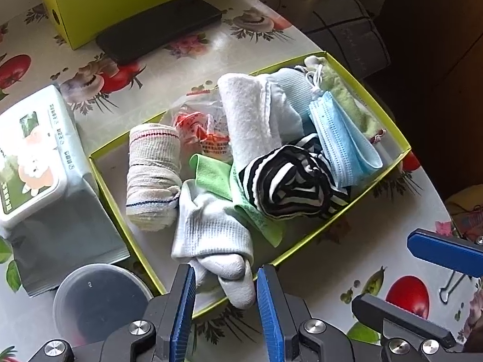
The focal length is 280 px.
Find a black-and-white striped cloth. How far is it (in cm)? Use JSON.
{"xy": [290, 182], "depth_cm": 19.5}
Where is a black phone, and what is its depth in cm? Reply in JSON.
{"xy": [147, 31], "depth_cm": 30.5}
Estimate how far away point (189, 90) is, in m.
0.288
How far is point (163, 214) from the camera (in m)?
0.200
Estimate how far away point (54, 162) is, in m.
0.176
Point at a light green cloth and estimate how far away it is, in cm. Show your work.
Location: (216, 176)
Edge pixels: (191, 157), (283, 230)
Span in pixels = √((283 - 191)² + (230 - 157)²) = 117 px
Actual span ≈ 9.0 cm
Distance from the camera = focal length · actual span / span in pixels = 280 · 9.0 / 117 = 21.5 cm
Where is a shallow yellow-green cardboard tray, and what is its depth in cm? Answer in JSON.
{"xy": [367, 99], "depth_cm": 27.6}
